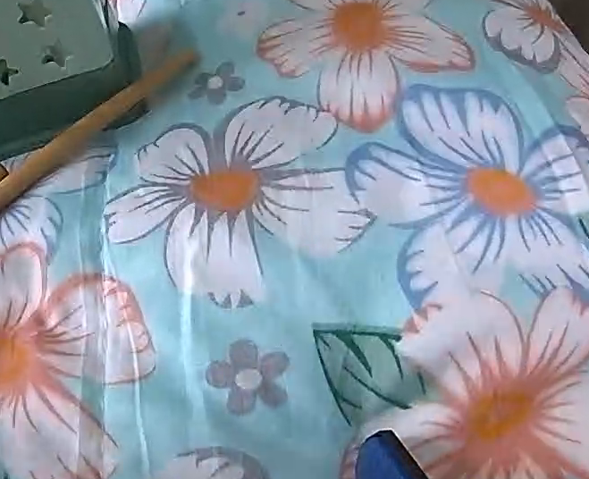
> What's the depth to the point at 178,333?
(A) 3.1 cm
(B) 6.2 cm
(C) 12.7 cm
C
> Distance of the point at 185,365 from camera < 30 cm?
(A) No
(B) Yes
B
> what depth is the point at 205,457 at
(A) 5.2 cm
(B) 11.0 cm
B
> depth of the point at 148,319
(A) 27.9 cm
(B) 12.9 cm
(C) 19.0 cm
B
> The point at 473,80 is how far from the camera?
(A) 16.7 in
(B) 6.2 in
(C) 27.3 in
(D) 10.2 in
B
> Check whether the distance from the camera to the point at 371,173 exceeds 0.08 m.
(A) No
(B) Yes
B
